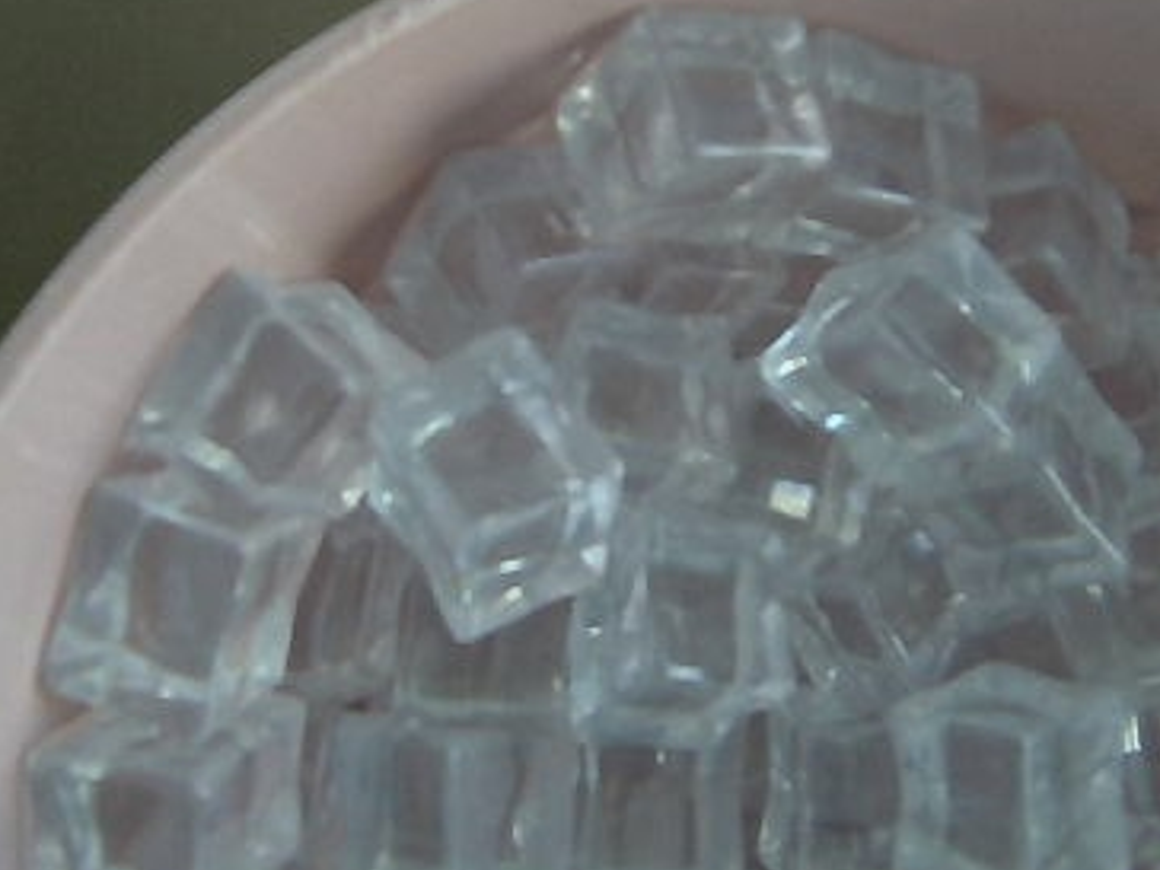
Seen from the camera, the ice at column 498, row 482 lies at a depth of 0.17 m.
